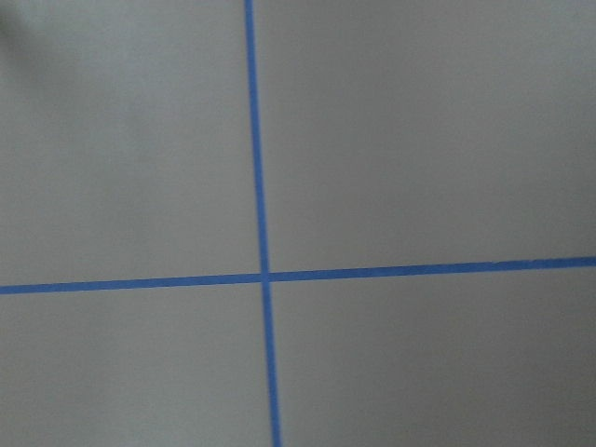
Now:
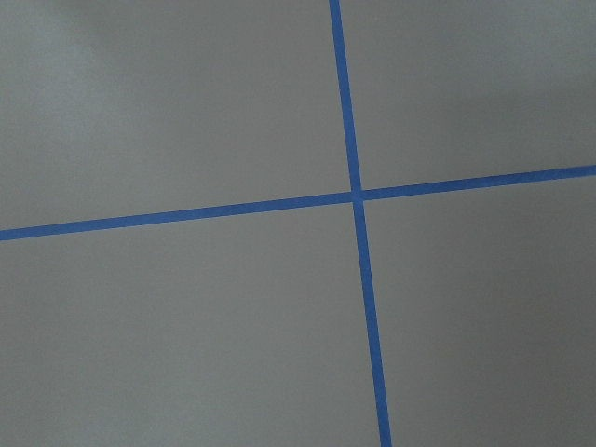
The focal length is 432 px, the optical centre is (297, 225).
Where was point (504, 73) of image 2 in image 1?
[401, 172]
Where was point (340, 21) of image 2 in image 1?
[260, 123]
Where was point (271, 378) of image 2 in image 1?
[183, 431]
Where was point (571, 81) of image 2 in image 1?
[464, 182]
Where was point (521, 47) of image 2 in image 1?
[419, 148]
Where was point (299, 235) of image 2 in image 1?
[214, 308]
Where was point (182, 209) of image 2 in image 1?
[123, 279]
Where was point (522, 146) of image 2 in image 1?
[414, 241]
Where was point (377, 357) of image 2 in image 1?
[272, 422]
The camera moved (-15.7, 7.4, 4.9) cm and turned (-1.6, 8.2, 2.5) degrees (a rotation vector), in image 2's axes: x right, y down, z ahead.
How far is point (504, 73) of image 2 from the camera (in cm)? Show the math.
Same point in image 1: (401, 172)
Lens distortion: small
With the camera's turn undone = (401, 172) rotated by (1.6, -8.2, -2.5) degrees = (335, 158)
Shift in x = 335 - 504 = -169 px
Pixels from centre = 335 - 297 = 38 px
Depth = (focal length * move right - pixels from centre * move ahead) / shift = (432 * (-15.7) - 38 * 4.9) / (-169) = (-6782.4 - 186.2) / (-169) = -6968.6 / (-169) = 41.2 cm
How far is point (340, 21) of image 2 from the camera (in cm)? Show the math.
Same point in image 1: (260, 123)
Lens distortion: small
With the camera's turn undone = (260, 123) rotated by (1.6, -8.2, -2.5) degrees = (191, 111)
Shift in x = 191 - 340 = -149 px
Pixels from centre = 191 - 297 = -106 px
Depth = (focal length * move right - pixels from centre * move ahead) / shift = (432 * (-15.7) - (-106) * 4.9) / (-149) = (-6782.4 - (-519.4)) / (-149) = -6263 / (-149) = 42.0 cm
